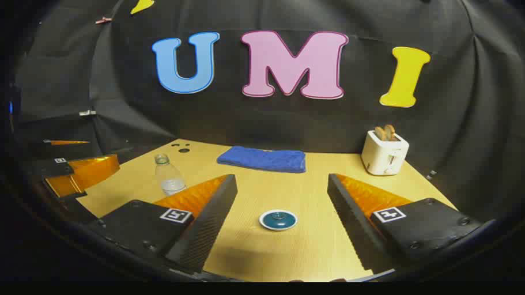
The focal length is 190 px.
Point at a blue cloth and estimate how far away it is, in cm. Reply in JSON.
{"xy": [282, 161], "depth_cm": 75.0}
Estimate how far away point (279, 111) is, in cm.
71.8
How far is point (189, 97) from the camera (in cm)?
74.0
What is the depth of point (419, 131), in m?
0.666
